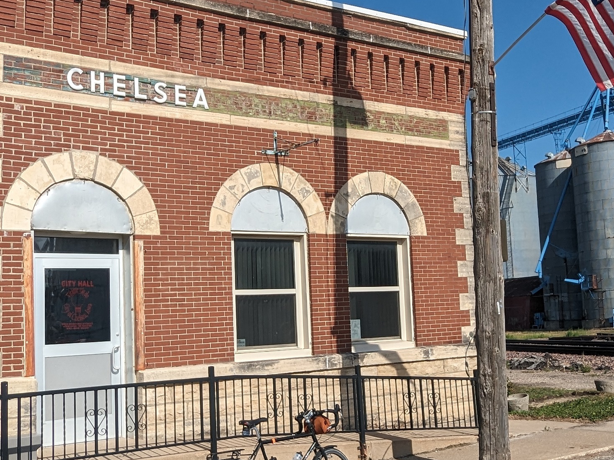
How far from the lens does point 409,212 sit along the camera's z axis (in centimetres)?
1285

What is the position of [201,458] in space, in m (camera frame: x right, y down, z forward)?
(-1.19, 2.60, 9.05)

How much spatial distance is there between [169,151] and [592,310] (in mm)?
40452

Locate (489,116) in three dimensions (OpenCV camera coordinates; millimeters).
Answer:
(2134, -1328, 9284)

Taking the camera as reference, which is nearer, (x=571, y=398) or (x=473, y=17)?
(x=473, y=17)

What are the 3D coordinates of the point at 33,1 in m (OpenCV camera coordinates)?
(-3.36, -2.81, 9.84)

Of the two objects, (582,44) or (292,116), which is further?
(292,116)

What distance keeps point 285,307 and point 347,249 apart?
4.61 ft

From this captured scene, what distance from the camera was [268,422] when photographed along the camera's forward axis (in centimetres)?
1073

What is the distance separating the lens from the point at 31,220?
9430 millimetres

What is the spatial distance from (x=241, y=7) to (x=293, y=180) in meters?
2.59

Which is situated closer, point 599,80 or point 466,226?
point 599,80

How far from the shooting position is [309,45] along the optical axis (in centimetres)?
1218

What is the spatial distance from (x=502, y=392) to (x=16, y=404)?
5.47m

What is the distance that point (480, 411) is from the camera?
8.99 meters

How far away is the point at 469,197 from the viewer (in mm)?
13911

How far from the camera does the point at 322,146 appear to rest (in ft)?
39.7

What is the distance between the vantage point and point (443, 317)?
13020 millimetres

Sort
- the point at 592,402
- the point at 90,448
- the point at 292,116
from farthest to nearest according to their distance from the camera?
1. the point at 592,402
2. the point at 292,116
3. the point at 90,448

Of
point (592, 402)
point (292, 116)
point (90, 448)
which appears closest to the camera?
point (90, 448)

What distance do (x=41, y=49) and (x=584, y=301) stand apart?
4235 cm

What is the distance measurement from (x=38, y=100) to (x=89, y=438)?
13.5ft

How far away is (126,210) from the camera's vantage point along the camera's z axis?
399 inches
